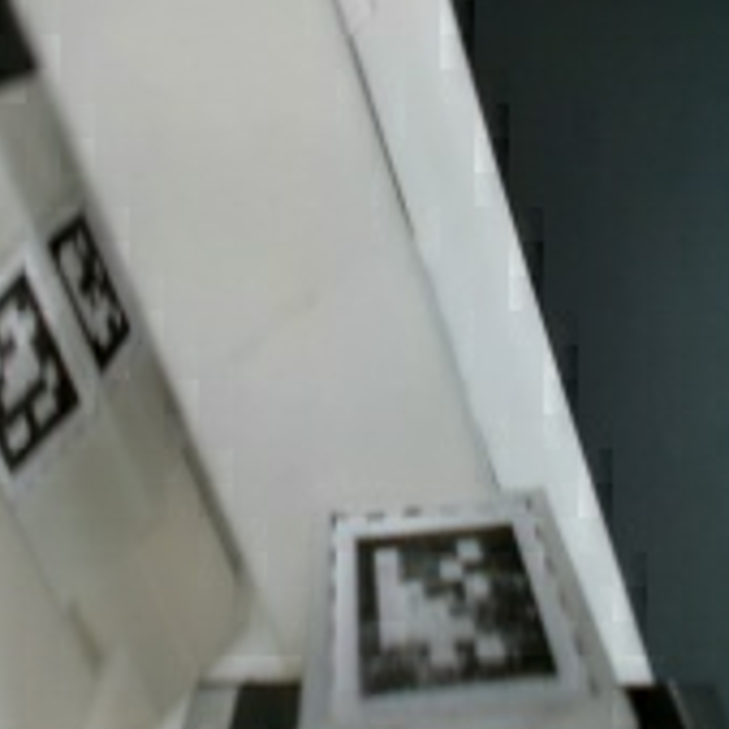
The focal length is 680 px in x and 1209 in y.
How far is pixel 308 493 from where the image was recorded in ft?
0.282

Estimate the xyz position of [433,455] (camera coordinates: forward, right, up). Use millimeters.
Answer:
(85, 9, -6)

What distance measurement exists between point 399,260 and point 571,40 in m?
0.113

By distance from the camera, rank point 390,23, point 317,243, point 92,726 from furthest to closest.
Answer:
1. point 390,23
2. point 92,726
3. point 317,243

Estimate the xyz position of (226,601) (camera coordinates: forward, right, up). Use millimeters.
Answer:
(177, -35, -34)

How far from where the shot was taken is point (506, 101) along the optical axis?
17.6 centimetres

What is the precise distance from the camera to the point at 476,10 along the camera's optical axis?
17.2 cm

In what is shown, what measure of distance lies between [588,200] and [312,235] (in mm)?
122

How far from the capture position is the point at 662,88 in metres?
0.176

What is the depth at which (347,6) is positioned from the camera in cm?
14.5

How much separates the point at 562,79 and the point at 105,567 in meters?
0.130

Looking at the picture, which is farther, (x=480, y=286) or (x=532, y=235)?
(x=532, y=235)

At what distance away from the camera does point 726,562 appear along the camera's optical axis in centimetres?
20.1

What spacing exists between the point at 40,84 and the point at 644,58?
0.150 metres

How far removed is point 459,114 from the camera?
14.9cm

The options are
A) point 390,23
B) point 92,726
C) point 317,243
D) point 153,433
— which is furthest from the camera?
point 153,433

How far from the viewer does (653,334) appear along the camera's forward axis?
0.188 meters

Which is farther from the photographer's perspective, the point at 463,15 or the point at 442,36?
the point at 463,15

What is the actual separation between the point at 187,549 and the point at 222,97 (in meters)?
0.105

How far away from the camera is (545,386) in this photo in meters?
0.161

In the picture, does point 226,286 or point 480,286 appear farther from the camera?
point 480,286

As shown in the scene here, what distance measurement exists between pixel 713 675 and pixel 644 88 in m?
0.107

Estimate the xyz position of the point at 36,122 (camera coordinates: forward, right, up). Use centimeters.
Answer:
(16.1, -7.4, 3.1)
